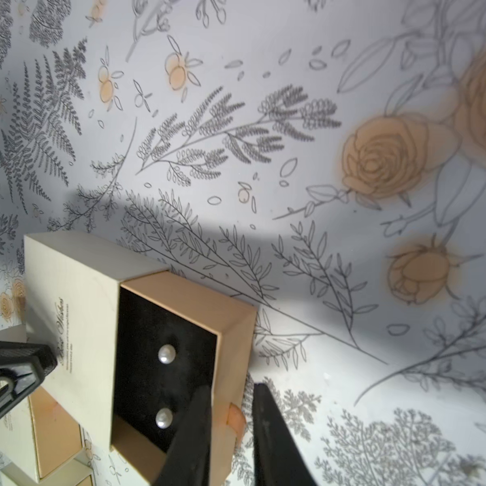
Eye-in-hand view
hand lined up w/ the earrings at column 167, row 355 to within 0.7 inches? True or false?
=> false
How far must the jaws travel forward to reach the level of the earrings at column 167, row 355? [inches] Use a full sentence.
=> Only counting the approach direction, the earrings at column 167, row 355 is forward of the fingertip plane by 1.2 inches.
